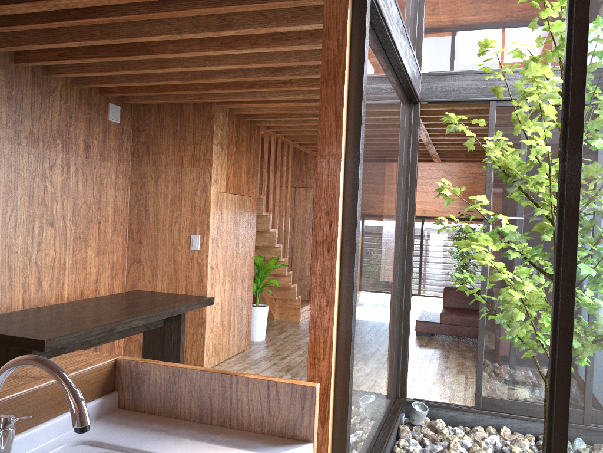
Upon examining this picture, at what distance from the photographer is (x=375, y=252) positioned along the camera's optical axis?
287 centimetres

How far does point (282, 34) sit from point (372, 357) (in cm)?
187

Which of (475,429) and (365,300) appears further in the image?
(475,429)

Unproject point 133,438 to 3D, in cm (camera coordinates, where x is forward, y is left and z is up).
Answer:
(120, 41, -48)

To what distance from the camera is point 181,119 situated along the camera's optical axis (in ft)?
15.0

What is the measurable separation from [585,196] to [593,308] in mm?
381

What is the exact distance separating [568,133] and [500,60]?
229 centimetres

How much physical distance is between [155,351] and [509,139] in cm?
308

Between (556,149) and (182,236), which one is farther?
(182,236)

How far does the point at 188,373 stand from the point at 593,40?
1684 mm

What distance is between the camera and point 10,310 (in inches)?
140

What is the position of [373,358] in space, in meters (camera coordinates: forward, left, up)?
(2.96, -0.36, -0.73)

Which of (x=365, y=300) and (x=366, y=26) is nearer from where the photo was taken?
(x=366, y=26)

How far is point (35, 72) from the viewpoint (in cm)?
367

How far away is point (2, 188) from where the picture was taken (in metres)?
3.46

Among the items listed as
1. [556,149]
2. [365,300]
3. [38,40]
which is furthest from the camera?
[556,149]

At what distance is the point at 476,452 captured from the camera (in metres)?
3.35

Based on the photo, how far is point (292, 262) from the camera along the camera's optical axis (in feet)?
25.6

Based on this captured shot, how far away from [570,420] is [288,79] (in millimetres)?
2854

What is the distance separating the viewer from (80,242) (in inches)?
164

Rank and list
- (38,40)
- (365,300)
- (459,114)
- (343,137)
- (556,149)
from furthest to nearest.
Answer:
1. (459,114)
2. (556,149)
3. (38,40)
4. (365,300)
5. (343,137)

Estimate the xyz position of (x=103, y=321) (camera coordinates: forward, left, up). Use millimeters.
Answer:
(2921, 1157, -515)

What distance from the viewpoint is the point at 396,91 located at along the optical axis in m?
3.30
